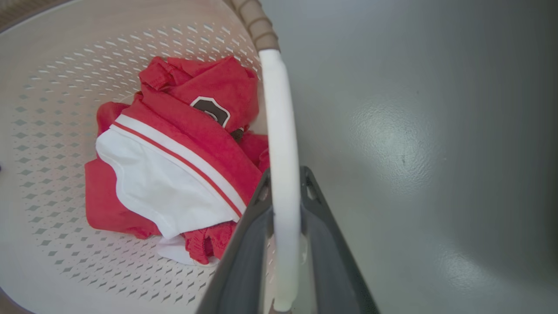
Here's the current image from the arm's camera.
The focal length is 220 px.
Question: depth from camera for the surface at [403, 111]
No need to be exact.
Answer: approximately 217 mm

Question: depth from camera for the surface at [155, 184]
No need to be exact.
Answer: approximately 189 mm

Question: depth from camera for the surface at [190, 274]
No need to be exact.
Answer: approximately 214 mm

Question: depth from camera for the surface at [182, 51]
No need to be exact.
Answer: approximately 183 mm

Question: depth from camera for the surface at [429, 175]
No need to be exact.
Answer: approximately 219 mm

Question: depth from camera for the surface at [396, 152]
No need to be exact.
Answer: approximately 224 mm

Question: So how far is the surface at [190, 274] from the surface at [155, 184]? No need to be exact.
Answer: approximately 100 mm

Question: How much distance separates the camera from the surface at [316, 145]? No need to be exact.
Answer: approximately 242 mm

